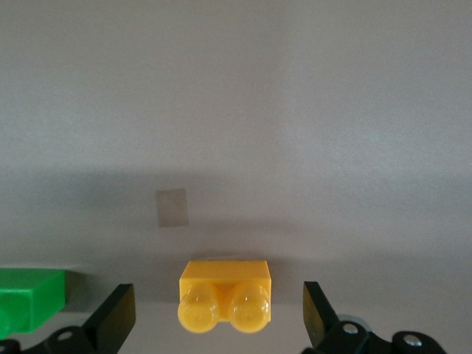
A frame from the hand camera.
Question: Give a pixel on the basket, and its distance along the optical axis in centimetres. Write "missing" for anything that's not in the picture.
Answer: missing

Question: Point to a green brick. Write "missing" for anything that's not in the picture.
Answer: (30, 298)

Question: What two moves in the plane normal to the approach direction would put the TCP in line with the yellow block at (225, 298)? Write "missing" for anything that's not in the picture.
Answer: Right: 0.1 cm, down: 2.0 cm.

